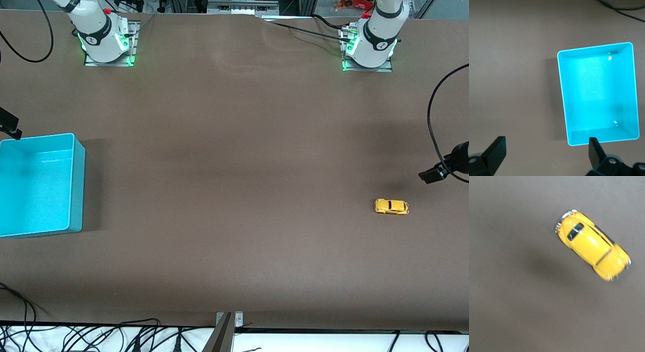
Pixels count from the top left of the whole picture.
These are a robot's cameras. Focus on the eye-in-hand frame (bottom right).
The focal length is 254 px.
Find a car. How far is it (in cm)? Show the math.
Location: (593, 246)
Edge pixels: (562, 217), (621, 272)
Apparent size = √((621 - 562)² + (272 - 217)²) = 81 px
Actual size ≈ 10.6 cm
Distance from the camera = focal length · actual size / apparent size = 254 · 10.6 / 81 = 33.2 cm
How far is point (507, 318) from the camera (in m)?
0.39
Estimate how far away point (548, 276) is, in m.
0.37
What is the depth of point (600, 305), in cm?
37.6
